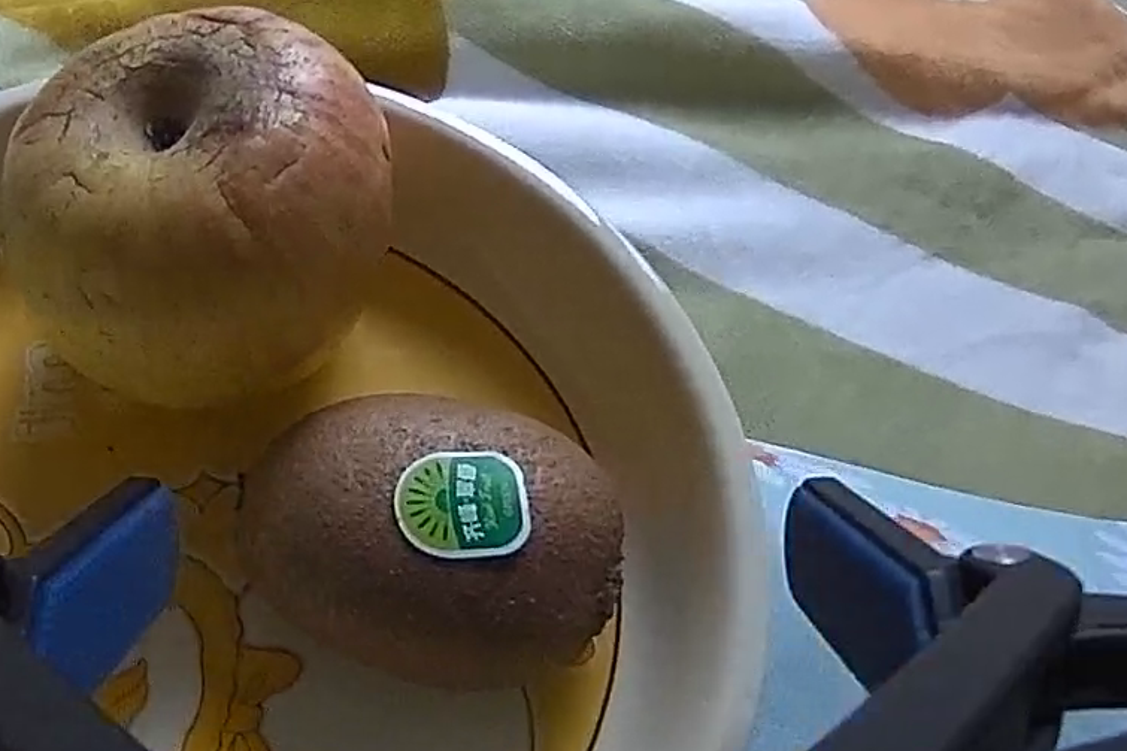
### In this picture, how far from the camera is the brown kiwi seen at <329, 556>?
around 16.8 cm

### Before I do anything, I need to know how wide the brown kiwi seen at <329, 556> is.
around 6.3 cm

